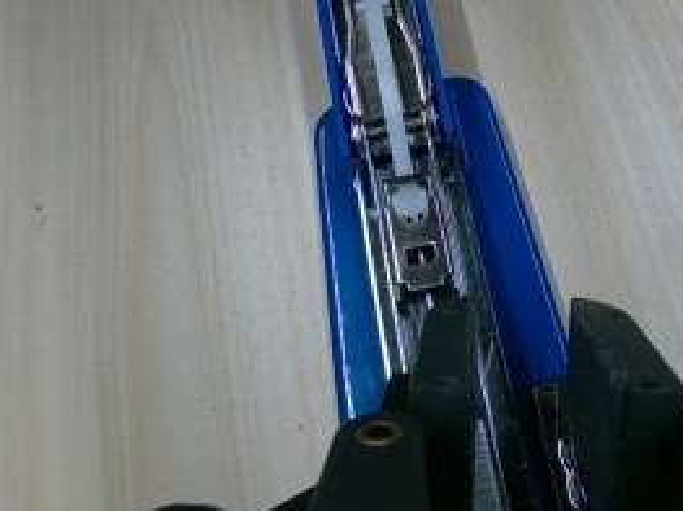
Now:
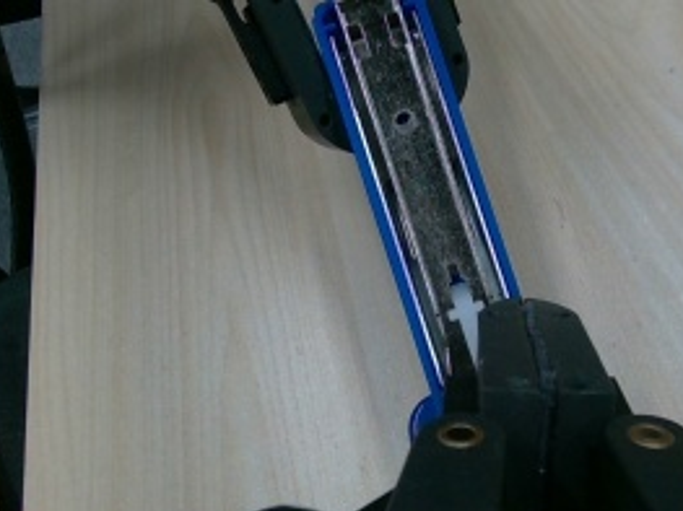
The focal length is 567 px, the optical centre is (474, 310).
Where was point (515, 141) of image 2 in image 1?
out of view
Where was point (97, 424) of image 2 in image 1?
[14, 122]
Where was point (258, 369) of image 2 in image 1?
[176, 81]
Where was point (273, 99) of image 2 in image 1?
out of view
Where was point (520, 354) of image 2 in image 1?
on the gripper
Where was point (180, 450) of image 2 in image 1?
[96, 151]
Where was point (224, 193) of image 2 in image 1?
out of view
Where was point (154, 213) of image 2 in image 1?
out of view
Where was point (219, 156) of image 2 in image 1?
out of view
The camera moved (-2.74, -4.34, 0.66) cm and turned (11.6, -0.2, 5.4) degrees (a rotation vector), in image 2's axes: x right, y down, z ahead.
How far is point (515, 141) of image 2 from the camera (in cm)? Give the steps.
Match in image 1: out of view, so can't triangulate
Depth ≈ 19.8 cm
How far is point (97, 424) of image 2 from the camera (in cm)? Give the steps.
Match in image 1: (14, 122)
Lens distortion: small
With the camera's turn undone = (14, 122) rotated by (-11.6, 0.2, -5.4) degrees = (24, 285)
Parallax in y = 285 − 424 = -139 px
Pixels from centre = 285 − 310 = -25 px
Depth = (focal length × move down − pixels from centre × move ahead) ÷ parallax = (567 × (-4.34) − (-25) × 0.66) ÷ (-139) = (-2460.78 − (-16.5)) ÷ (-139) = -2444.28 ÷ (-139) = 17.6 cm
